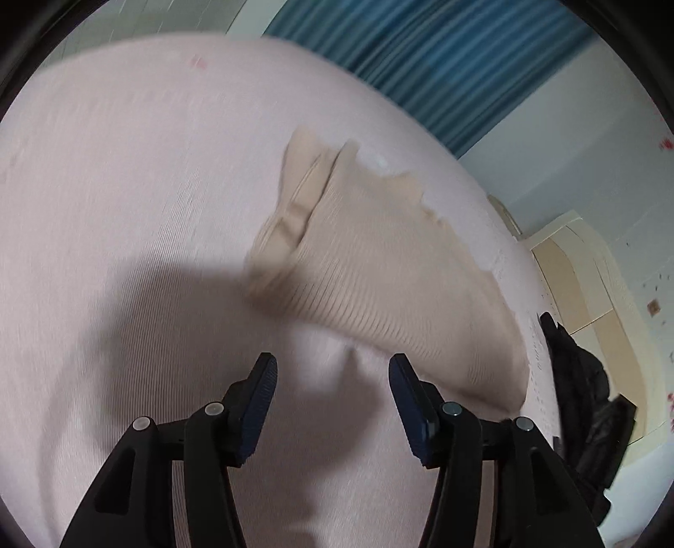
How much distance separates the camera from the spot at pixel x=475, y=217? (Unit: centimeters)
Approx. 66.9 cm

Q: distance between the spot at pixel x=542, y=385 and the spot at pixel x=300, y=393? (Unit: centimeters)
Approx. 60.7 cm

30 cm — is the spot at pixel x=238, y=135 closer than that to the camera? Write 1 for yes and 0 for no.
1

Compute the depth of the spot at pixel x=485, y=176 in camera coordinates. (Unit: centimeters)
Approx. 181.0 cm

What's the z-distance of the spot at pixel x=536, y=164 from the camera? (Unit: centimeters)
Approx. 155.5 cm

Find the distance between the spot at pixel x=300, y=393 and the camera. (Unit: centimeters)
Approx. 13.6 cm

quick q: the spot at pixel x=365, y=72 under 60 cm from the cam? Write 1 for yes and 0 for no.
0

